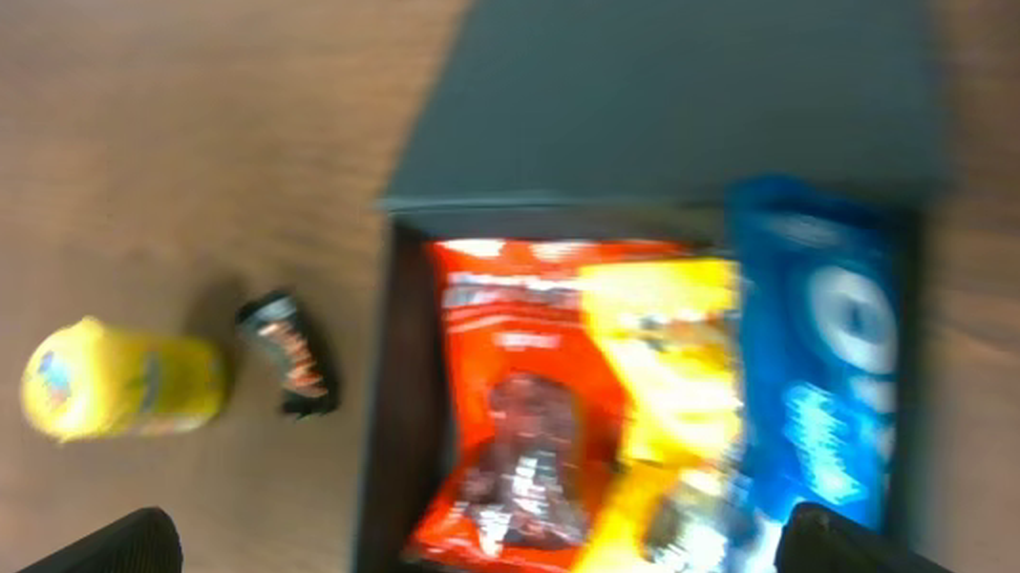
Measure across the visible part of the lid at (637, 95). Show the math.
Real size ~ 19.5 cm
Opposite edges: (431, 98), (937, 92)
Size in pixels = sqrt((937 - 431)**2 + (98 - 92)**2) = 506 px
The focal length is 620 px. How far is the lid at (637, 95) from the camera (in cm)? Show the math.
Distance = focal length * real size / size in pixels = 620 * 19.5 / 506 = 23.9 cm
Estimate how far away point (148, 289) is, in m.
0.422
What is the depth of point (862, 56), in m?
0.225
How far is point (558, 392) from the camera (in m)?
0.259
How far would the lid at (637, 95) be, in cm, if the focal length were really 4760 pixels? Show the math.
Distance = focal length * real size / size in pixels = 4760 * 19.5 / 506 = 183.4 cm
